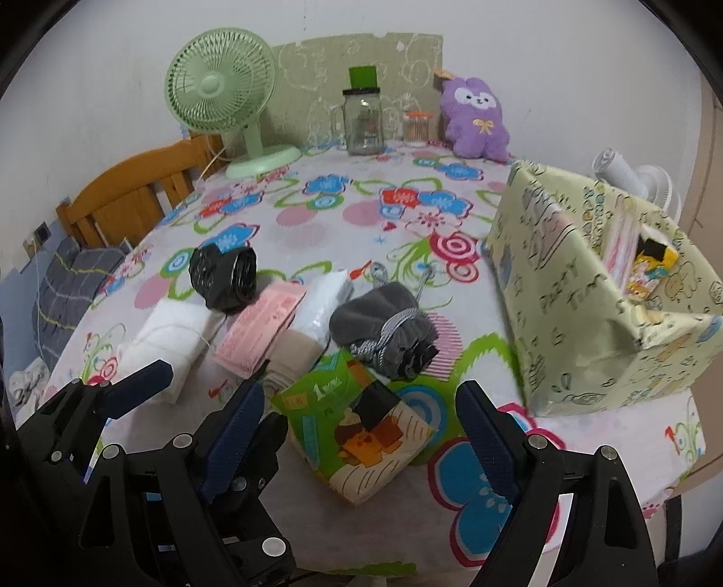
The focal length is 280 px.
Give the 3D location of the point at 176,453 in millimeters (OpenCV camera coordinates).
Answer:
(-55, 43, 62)

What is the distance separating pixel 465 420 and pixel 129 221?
3.588ft

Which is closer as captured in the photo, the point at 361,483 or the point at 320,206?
the point at 361,483

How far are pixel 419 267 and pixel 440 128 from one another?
0.519m

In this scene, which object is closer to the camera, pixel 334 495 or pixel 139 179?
pixel 334 495

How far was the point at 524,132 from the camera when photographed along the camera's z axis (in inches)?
19.98

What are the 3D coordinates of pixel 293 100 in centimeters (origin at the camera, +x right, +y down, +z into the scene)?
(-15.5, -49.4, 50.8)

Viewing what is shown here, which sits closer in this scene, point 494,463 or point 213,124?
point 494,463

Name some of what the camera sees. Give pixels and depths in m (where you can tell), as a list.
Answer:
- white fan (633, 176)
- yellow-green patterned box (588, 294): 0.085 m
- green tissue pack (357, 425): 0.128 m

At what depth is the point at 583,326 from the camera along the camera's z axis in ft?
0.293

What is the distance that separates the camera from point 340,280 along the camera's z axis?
203 mm

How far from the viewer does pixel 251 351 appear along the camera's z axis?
0.589 ft

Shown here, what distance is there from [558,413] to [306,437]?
0.469 feet

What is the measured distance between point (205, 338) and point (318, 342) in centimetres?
9.5

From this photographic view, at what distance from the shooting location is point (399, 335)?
0.146m

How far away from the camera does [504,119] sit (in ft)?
1.626

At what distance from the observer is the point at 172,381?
156mm

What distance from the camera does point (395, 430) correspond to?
0.405ft
